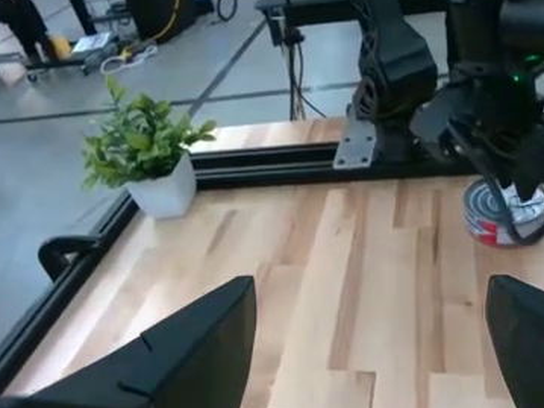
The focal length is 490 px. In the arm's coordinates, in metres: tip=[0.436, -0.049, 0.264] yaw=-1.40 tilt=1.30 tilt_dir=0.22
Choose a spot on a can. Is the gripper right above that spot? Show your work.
Can: pixel (482, 210)
Spot straight below the gripper: below the picture
Error right in the picture ≈ 0.103 m
Error up in the picture ≈ 0.331 m
Picture right, in the arm's axes = (cos(yaw), sin(yaw)) = (cos(-1.40), sin(-1.40)) = (0.170, -0.985)
Picture up, in the arm's axes = (-sin(yaw), cos(yaw)) = (0.985, 0.170)
Move = error right · picture right + error up · picture up = 0.103 · (0.170, -0.985) + 0.331 · (0.985, 0.170) = (0.344, -0.045) m
New position = tip + move = (0.436, -0.049) + (0.344, -0.045) = (0.780, -0.094) m
Distance to move = √(0.344² + (-0.045)²) = 0.347 m
Lined up (within 0.02 m)? 0.347 ≥ 0.02, so no
